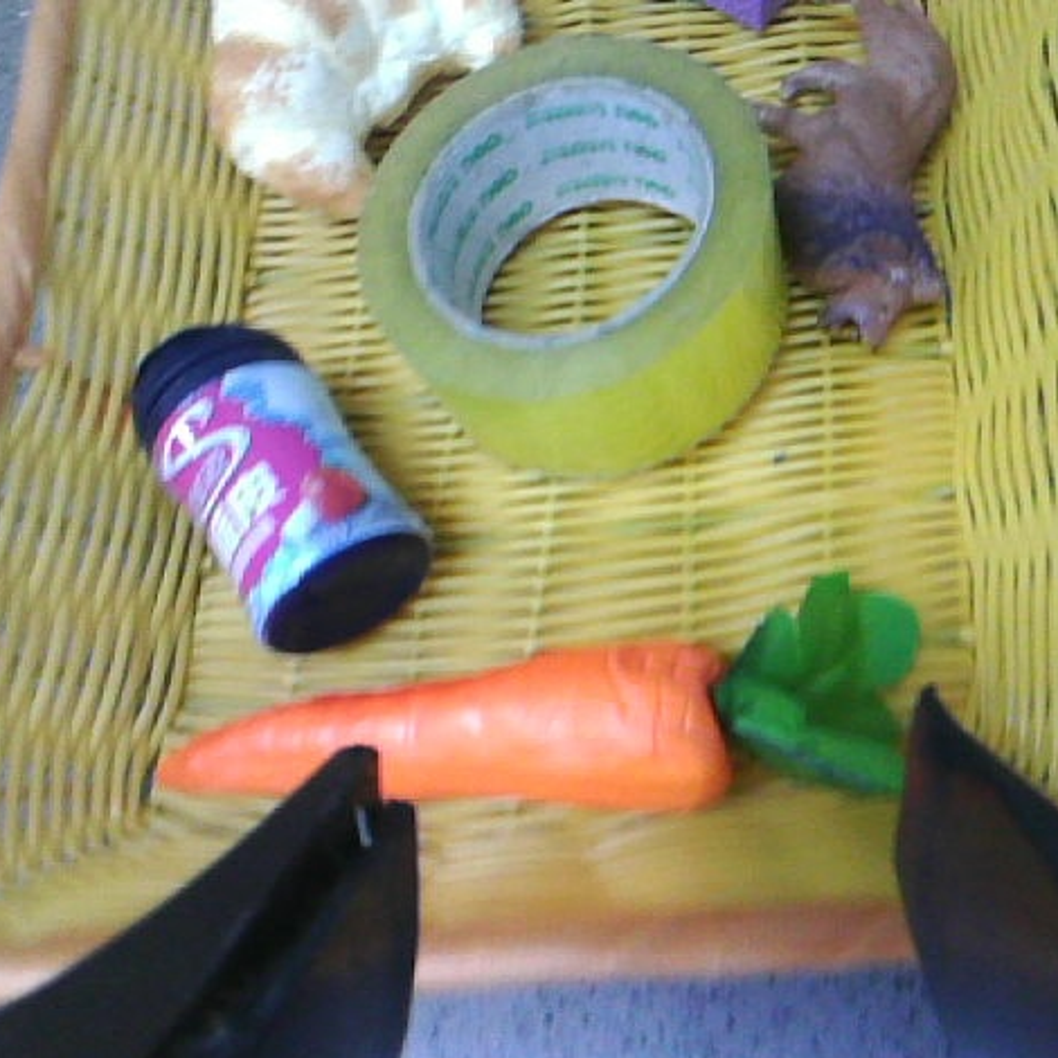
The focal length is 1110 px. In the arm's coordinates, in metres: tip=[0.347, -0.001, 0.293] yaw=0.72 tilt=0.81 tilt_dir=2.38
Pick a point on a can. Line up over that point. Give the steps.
Can: pixel (323, 545)
Going straight down, the gripper lands at: (707, 923)
Offset right in the image ≈ -0.087 m
Offset up in the image ≈ 0.086 m
Image right, in the arm's axes = (cos(yaw), sin(yaw)) = (cos(0.72), sin(0.72)) = (0.752, 0.659)
Image up, in the arm's axes = (-sin(yaw), cos(yaw)) = (-0.659, 0.752)
Move = offset right * image right + offset up * image up = -0.087 * (0.752, 0.659) + 0.086 * (-0.659, 0.752) = (-0.122, 0.007) m
Goal = tip + move = (0.347, -0.001) + (-0.122, 0.007) = (0.225, 0.006) m
Length of the move = sqrt((-0.122)^2 + 0.007^2) = 0.122 m
Lined up to begin with (within 0.02 m)? 0.122 >= 0.02, so no
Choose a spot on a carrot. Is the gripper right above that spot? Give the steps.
Carrot: pixel (597, 725)
Going straight down, the gripper lands at: (707, 923)
Offset right in the image ≈ -0.023 m
Offset up in the image ≈ 0.043 m
Image right, in the arm's axes = (cos(yaw), sin(yaw)) = (cos(0.72), sin(0.72)) = (0.752, 0.659)
Image up, in the arm's axes = (-sin(yaw), cos(yaw)) = (-0.659, 0.752)
Move = offset right * image right + offset up * image up = -0.023 * (0.752, 0.659) + 0.043 * (-0.659, 0.752) = (-0.046, 0.017) m
Goal = tip + move = (0.347, -0.001) + (-0.046, 0.017) = (0.301, 0.016) m
Length of the move = sqrt((-0.046)^2 + 0.017^2) = 0.049 m
Lined up (within 0.02 m)? 0.049 >= 0.02, so no
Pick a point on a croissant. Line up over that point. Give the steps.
Croissant: pixel (307, 73)
Going straight down, the gripper lands at: (707, 923)
Offset right in the image ≈ -0.108 m
Offset up in the image ≈ 0.238 m
Image right, in the arm's axes = (cos(yaw), sin(yaw)) = (cos(0.72), sin(0.72)) = (0.752, 0.659)
Image up, in the arm's axes = (-sin(yaw), cos(yaw)) = (-0.659, 0.752)
Move = offset right * image right + offset up * image up = -0.108 * (0.752, 0.659) + 0.238 * (-0.659, 0.752) = (-0.238, 0.108) m
Goal = tip + move = (0.347, -0.001) + (-0.238, 0.108) = (0.109, 0.107) m
Length of the move = sqrt((-0.238)^2 + 0.108^2) = 0.261 m
Lined up to begin with (within 0.02 m)? 0.261 >= 0.02, so no
